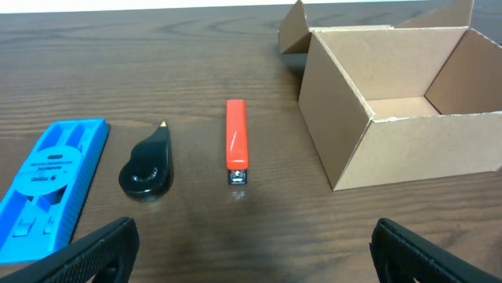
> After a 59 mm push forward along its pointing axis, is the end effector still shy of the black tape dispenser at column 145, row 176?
Yes.
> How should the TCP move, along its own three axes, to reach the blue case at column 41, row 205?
Left 176 mm; down 68 mm; forward 94 mm.
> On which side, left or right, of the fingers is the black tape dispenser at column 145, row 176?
left
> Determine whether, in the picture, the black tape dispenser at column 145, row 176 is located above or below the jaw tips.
Above.
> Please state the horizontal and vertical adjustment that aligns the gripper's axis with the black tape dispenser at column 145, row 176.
Left 97 mm; down 58 mm.
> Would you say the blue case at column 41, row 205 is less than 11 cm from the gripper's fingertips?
No.
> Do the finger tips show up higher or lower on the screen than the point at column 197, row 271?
Higher.
